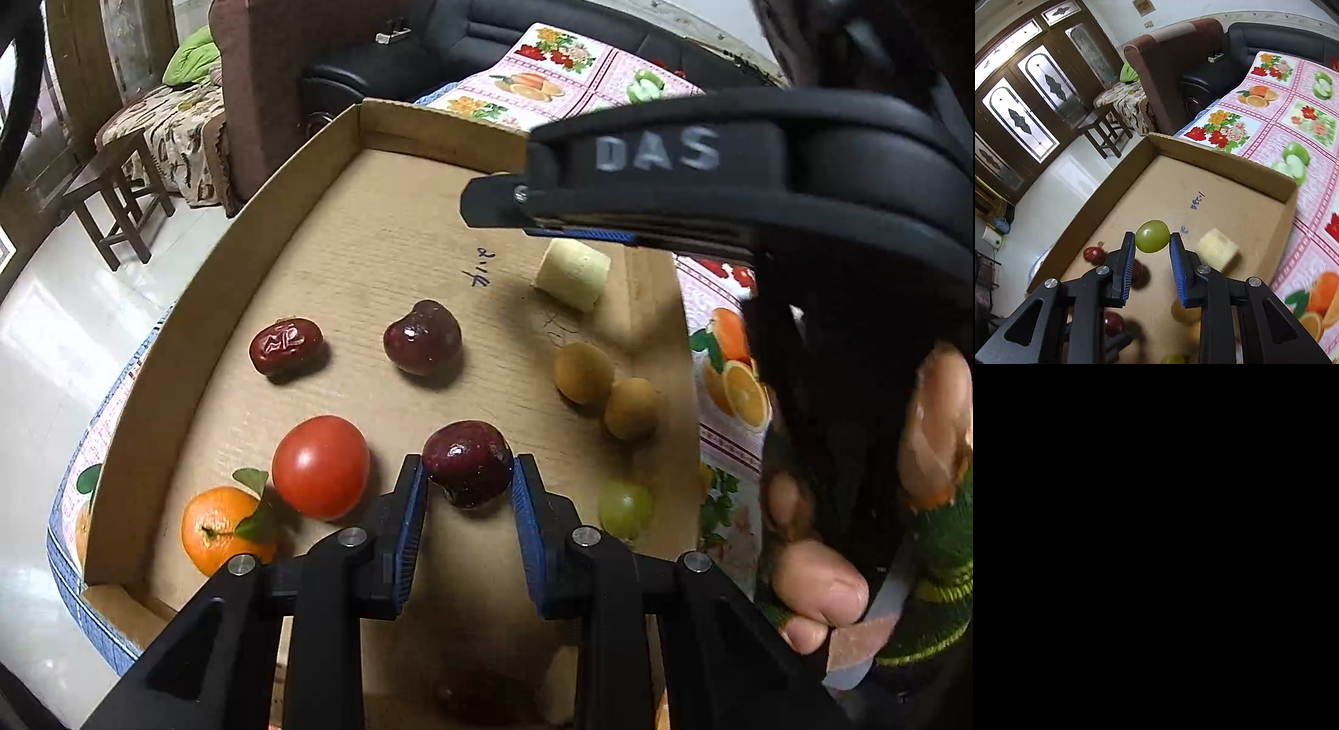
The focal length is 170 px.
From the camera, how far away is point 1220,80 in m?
0.958

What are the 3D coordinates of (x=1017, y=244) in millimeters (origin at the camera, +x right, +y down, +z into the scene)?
(-1944, 847, 1705)

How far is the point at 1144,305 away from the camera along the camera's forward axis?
140mm

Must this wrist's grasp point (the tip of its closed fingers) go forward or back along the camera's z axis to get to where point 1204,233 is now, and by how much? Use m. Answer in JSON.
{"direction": "forward", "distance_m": 0.039}

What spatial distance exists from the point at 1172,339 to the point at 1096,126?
160.4cm

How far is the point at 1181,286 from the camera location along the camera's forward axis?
6.9cm

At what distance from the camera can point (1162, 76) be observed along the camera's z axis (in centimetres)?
105.6

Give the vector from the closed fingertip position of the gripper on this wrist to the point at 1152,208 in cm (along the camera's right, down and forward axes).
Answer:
(-0.1, -1.3, 8.1)

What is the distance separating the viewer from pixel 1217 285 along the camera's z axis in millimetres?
64

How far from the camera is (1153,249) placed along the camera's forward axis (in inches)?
4.42

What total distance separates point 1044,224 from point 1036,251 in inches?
13.33

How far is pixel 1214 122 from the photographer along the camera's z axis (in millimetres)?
267

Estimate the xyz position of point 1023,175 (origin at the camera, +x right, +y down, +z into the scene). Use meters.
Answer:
(-2.320, -0.156, 2.349)

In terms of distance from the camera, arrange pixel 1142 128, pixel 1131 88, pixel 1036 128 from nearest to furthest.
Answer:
pixel 1142 128, pixel 1131 88, pixel 1036 128

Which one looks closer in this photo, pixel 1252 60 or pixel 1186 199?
pixel 1186 199

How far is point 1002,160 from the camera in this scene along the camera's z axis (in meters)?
1.998

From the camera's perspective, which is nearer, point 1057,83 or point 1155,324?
point 1155,324

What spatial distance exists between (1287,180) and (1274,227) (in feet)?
0.160

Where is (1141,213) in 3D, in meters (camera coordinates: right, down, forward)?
(-0.019, 0.039, 0.209)

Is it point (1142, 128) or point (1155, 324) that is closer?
point (1155, 324)

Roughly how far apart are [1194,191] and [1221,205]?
3.8 centimetres

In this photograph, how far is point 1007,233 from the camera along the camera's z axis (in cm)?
198.6

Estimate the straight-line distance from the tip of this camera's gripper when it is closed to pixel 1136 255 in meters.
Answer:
0.065

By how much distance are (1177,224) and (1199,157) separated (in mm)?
85

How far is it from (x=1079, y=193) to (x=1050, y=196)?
65.7cm

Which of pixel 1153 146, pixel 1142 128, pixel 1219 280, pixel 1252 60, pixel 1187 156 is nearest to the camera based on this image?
pixel 1219 280

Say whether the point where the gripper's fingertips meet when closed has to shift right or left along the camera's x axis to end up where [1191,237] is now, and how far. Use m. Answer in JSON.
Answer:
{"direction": "right", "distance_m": 0.039}
